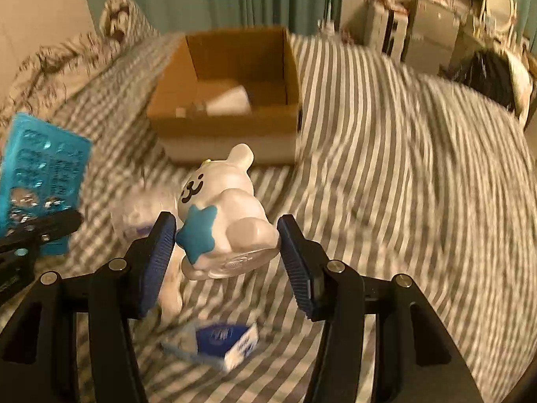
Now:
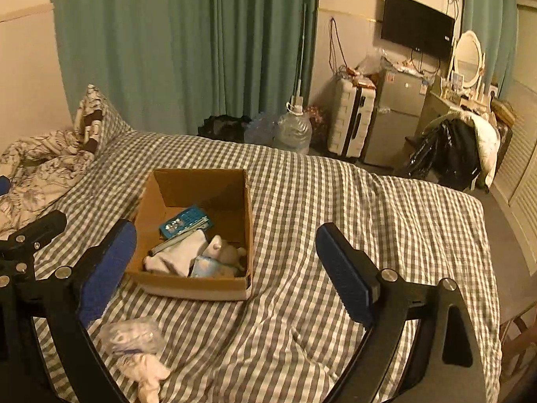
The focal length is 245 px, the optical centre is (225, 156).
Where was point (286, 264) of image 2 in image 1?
[336, 127]
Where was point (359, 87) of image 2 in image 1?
[392, 11]
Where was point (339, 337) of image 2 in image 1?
[403, 218]
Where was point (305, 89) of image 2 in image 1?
[335, 13]
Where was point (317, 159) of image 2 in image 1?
[356, 48]
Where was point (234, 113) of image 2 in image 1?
hidden
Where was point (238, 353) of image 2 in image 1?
hidden
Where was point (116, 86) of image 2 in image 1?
[141, 2]
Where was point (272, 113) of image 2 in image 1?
hidden
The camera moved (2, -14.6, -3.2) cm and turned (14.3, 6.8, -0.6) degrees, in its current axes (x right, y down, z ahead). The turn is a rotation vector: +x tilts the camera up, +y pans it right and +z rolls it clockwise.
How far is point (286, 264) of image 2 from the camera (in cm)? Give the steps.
In image 1: (336, 127)
Lens distortion: too large to triangulate
Estimated depth ≈ 39.0 cm
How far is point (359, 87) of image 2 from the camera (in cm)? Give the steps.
In image 1: (392, 11)
Lens distortion: too large to triangulate
Estimated depth ≈ 149.8 cm
